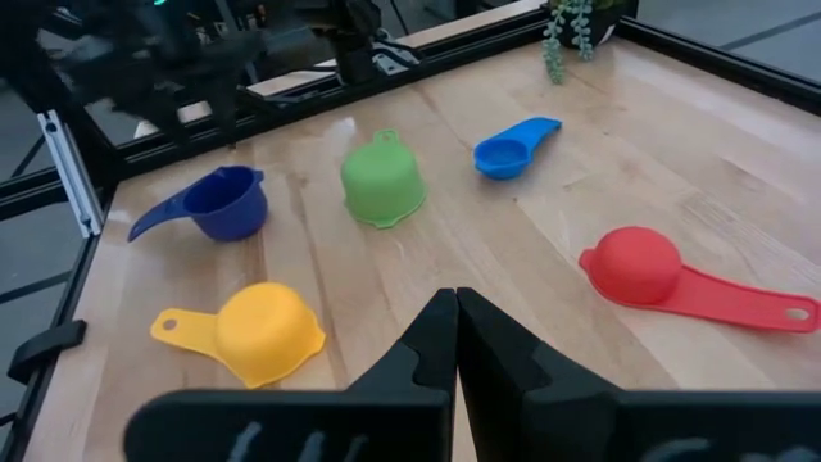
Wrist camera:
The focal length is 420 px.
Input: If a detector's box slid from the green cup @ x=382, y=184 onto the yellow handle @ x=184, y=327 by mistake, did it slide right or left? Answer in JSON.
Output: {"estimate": "left"}
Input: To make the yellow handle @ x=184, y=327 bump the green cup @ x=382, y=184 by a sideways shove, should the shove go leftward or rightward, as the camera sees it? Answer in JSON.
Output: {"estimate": "rightward"}
